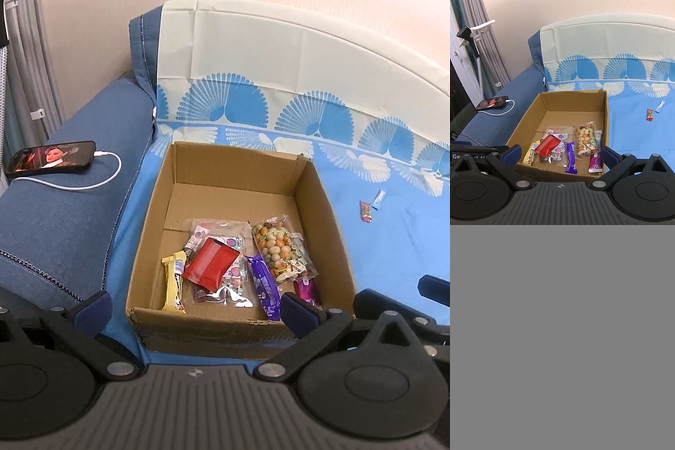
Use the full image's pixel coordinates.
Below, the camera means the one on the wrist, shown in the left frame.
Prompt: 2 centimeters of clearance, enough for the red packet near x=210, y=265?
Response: No

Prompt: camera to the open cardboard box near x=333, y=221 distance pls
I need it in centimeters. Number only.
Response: 36.2

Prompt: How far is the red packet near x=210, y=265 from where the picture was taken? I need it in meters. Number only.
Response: 0.375

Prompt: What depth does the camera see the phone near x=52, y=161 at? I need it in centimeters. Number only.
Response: 36.0

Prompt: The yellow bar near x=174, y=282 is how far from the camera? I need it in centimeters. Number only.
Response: 35.7

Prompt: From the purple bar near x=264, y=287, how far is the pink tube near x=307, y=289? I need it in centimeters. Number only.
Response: 8.0

